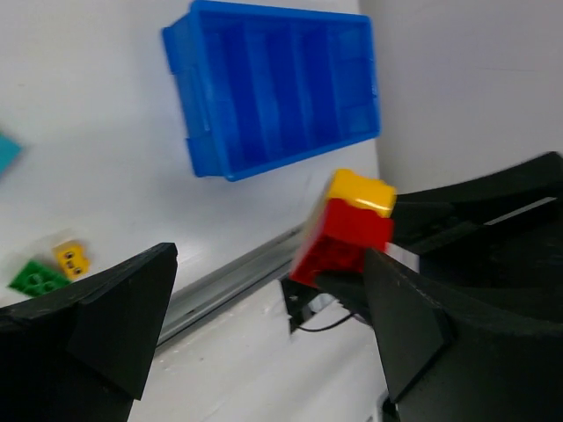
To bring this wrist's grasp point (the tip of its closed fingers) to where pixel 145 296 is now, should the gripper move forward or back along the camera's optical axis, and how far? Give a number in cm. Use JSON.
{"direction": "back", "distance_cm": 3.2}

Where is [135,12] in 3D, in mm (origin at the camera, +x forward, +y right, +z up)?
(399, -170, 235)

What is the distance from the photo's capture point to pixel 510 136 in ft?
1.993

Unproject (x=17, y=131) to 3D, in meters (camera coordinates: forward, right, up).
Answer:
(0.336, -0.260, 0.081)

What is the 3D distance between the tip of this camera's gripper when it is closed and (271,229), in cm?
42.6

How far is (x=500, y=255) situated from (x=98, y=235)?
390 millimetres

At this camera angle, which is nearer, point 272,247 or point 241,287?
point 241,287

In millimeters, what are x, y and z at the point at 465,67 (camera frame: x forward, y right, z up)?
(620, 334, 266)

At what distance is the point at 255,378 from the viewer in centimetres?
58.4

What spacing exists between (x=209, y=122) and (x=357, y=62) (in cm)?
33.9

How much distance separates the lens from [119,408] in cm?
10.0

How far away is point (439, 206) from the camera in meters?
0.191

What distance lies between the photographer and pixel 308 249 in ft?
0.558

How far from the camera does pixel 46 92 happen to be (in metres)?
0.349

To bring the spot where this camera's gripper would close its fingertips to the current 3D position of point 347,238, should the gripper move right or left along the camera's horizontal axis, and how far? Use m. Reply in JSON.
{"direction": "right", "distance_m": 0.035}

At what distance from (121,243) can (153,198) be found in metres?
0.066

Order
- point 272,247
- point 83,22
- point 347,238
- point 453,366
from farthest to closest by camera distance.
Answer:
point 272,247, point 83,22, point 347,238, point 453,366

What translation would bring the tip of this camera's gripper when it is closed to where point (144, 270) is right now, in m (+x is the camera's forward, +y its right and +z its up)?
(-0.033, -0.040, -0.002)

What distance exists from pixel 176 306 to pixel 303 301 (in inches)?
9.66

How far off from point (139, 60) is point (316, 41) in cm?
28.6

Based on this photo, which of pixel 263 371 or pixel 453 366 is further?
pixel 263 371

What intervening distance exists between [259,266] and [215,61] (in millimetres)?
322

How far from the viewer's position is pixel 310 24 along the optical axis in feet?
1.640

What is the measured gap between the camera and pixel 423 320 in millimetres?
85

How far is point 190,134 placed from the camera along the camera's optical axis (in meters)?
0.446

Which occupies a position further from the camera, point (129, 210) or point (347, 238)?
point (129, 210)

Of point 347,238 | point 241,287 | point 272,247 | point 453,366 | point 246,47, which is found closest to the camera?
point 453,366
